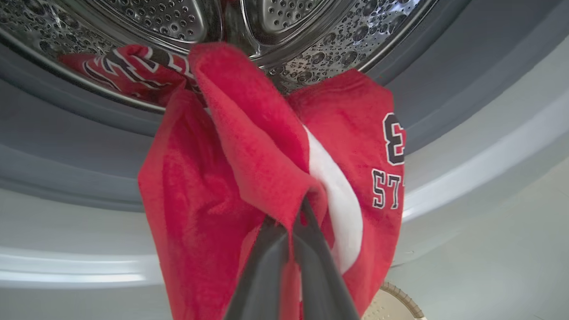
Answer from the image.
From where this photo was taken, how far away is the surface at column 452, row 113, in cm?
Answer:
12.8 centimeters
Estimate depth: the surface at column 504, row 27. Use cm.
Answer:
9.6 centimeters
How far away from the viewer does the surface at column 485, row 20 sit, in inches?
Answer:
4.0 inches
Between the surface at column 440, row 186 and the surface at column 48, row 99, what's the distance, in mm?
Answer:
276 millimeters
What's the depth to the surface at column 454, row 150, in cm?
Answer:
16.4 centimeters
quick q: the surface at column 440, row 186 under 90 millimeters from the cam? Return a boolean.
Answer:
False
